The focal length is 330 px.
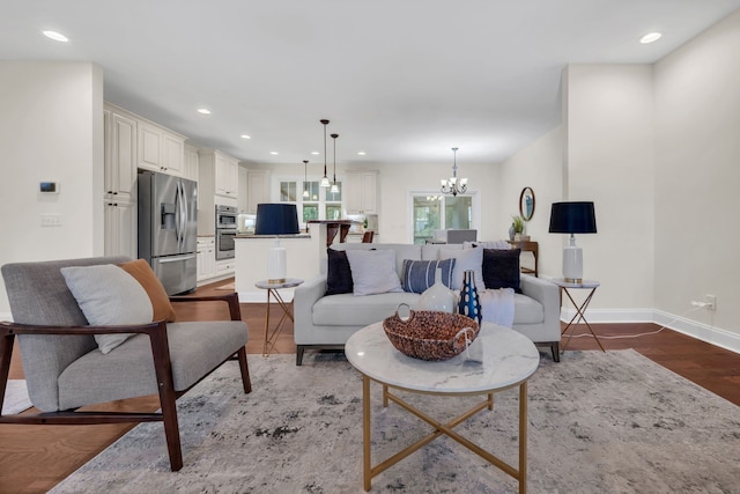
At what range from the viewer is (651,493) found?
1190 mm

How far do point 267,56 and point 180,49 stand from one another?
29.9 inches

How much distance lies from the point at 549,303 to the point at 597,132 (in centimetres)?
214

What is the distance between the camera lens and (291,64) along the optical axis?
10.9 feet

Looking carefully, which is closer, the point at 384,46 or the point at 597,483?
the point at 597,483

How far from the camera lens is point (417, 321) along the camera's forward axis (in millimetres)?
1421

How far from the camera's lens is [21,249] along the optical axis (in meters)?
3.37

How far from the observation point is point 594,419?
168cm

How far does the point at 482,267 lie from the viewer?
278 centimetres

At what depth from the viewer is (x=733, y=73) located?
103 inches

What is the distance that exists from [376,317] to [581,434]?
131cm

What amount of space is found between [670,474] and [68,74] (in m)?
5.33

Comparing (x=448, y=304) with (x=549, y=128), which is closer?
(x=448, y=304)

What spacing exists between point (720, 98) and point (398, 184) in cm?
549

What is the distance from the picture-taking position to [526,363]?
3.90 feet

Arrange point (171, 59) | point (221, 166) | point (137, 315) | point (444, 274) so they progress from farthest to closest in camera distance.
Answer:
1. point (221, 166)
2. point (171, 59)
3. point (444, 274)
4. point (137, 315)

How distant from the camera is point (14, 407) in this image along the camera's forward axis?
1821 mm

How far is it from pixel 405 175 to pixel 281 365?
606 cm

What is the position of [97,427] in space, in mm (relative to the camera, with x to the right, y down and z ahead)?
(-1354, 897, 1663)

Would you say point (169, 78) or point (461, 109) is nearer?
point (169, 78)

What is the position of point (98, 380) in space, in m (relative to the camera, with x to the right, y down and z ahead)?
(-1.04, 0.51, 1.29)

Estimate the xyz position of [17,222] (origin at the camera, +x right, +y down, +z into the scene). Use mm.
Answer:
(-3525, -243, 3350)

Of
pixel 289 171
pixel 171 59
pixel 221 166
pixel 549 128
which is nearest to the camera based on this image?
pixel 171 59
